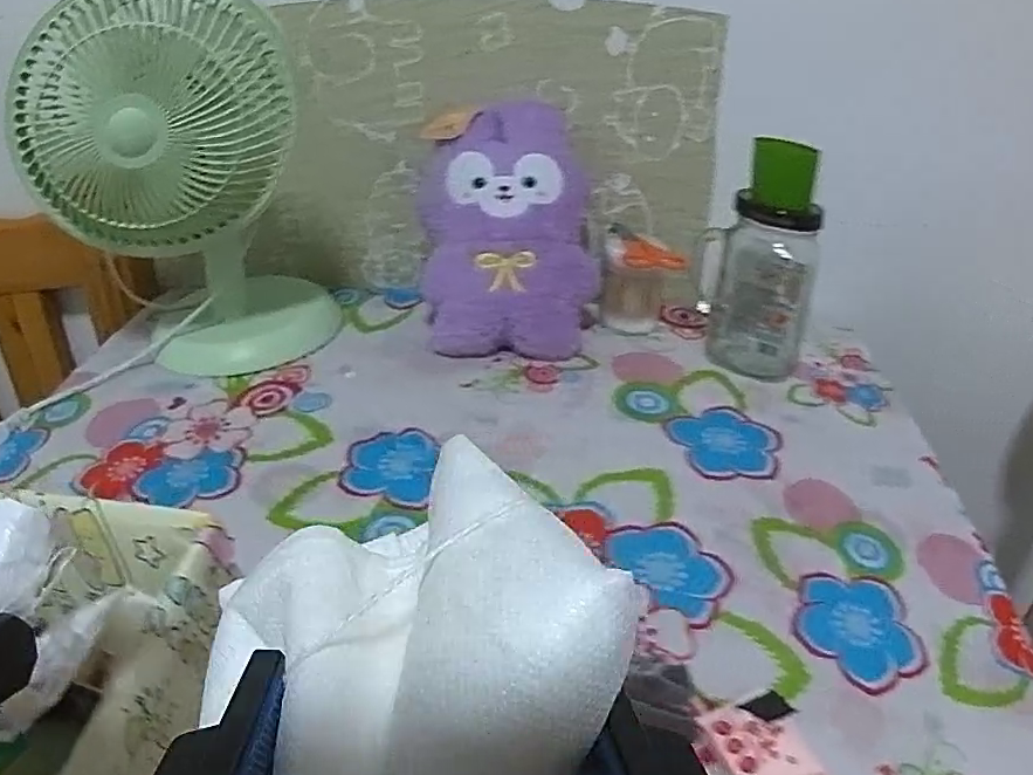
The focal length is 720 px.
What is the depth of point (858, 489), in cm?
41.4
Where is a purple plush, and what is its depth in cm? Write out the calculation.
Pixel: (508, 274)
Endpoints: (428, 235), (581, 228)
Size in pixels = √((581 - 428)² + (235 - 228)²) = 153 px
Real size ≈ 12.1 cm
Depth = focal length · real size / size in pixels = 720 · 12.1 / 153 = 56.9 cm
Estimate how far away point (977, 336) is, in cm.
59.1
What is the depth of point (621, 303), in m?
0.580
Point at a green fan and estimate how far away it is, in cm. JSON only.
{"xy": [151, 115], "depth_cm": 39.0}
